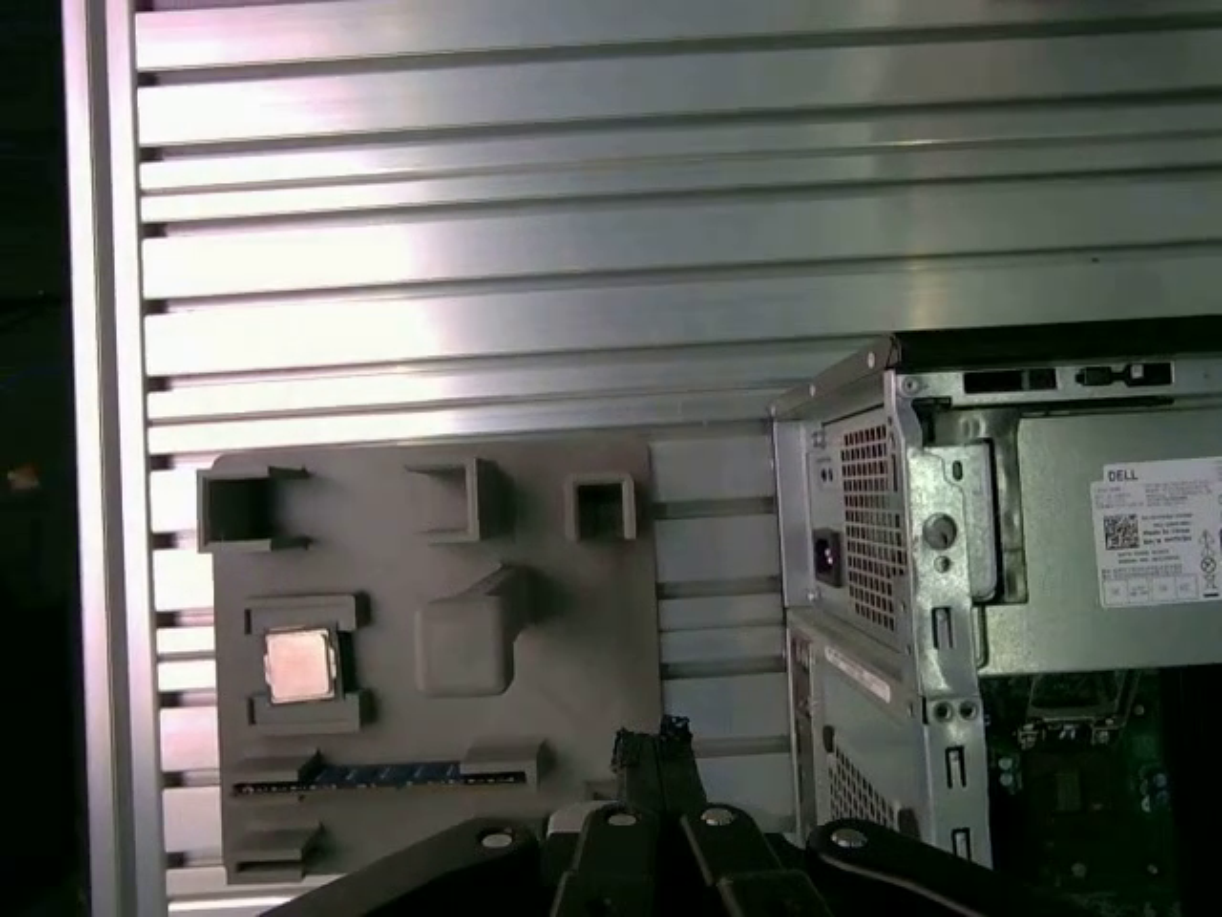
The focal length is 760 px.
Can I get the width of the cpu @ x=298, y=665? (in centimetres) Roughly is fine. 3 centimeters.
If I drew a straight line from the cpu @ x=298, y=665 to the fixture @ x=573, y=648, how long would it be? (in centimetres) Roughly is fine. 13 centimeters.
